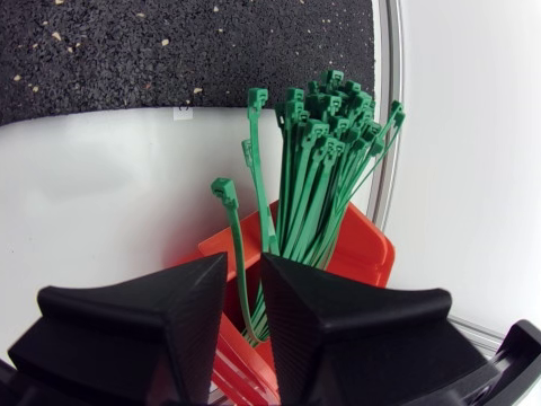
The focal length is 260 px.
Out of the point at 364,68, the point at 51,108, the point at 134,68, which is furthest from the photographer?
the point at 364,68

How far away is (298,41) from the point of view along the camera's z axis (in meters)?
0.199

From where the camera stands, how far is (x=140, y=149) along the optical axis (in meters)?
0.140

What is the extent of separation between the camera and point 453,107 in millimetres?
367

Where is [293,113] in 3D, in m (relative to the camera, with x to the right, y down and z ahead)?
(0.012, -0.044, 0.120)

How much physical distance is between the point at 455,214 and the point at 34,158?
587 millimetres

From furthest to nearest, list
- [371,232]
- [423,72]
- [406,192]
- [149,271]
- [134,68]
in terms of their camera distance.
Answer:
[406,192] > [423,72] > [371,232] > [149,271] > [134,68]

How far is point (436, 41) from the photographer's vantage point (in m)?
0.342

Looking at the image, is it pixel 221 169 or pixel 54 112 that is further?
pixel 221 169

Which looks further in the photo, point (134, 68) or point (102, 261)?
point (102, 261)

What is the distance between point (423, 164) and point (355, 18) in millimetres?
305

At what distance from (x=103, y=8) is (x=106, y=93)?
5.0 centimetres

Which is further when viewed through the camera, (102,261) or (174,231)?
(174,231)

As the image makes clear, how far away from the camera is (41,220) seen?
10.1 centimetres

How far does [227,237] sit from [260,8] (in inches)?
6.78

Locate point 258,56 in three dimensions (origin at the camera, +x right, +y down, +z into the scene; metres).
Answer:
(-0.007, -0.111, 0.173)

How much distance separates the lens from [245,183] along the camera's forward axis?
214 mm

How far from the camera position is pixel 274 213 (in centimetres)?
15.4

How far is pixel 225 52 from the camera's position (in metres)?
0.151

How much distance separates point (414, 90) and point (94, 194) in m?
0.528

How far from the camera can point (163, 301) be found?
4.4cm

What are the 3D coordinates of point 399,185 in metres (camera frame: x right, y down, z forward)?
(0.269, -0.033, 0.485)

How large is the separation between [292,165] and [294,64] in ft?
0.414
